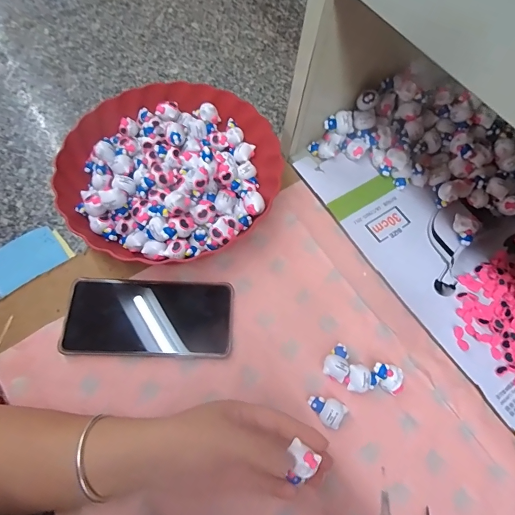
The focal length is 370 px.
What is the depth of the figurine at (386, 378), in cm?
36.5
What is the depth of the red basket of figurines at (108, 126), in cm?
42.1
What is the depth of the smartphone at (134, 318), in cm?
37.6
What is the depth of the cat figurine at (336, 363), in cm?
36.2
